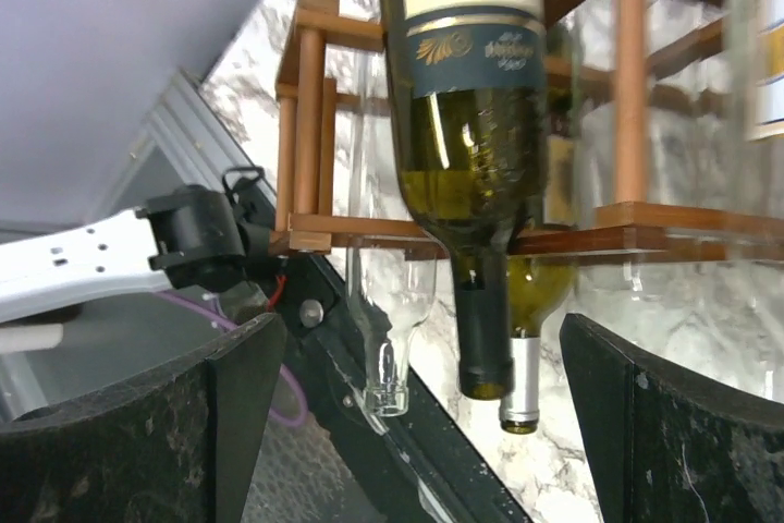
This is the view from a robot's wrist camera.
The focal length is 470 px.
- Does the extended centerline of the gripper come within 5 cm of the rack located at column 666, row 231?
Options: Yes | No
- No
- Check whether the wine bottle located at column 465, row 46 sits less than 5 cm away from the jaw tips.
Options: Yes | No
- No
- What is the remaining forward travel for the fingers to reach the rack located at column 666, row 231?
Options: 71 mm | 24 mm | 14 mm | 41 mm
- 41 mm
